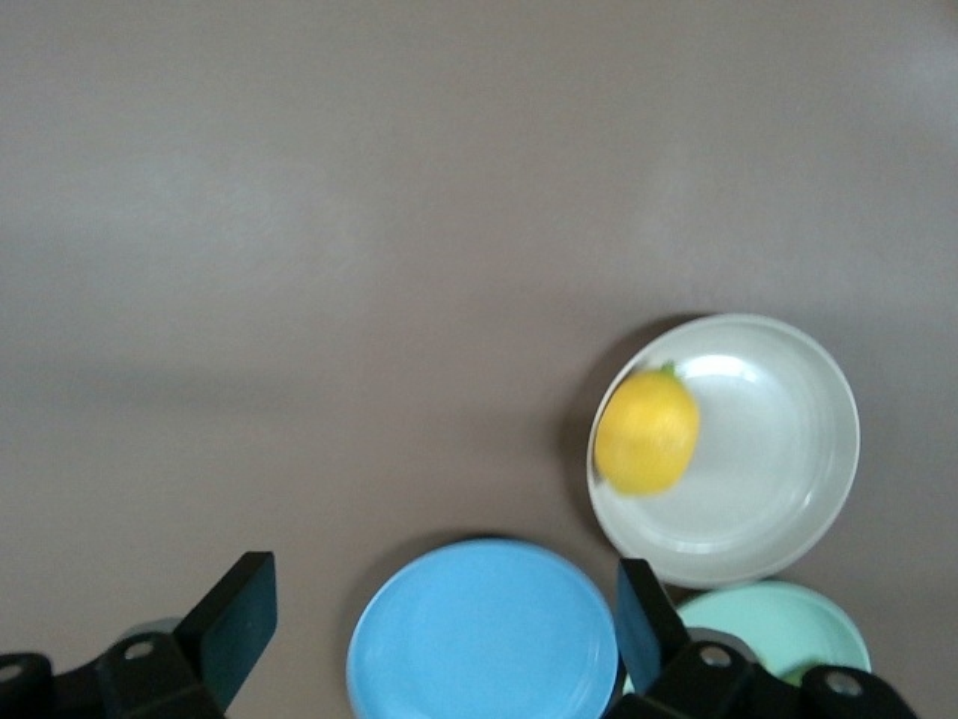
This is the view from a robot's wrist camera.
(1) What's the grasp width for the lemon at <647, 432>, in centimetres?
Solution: 6.4 centimetres
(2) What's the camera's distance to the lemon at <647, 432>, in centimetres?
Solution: 36.6 centimetres
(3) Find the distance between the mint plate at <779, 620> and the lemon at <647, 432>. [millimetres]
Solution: 226 millimetres
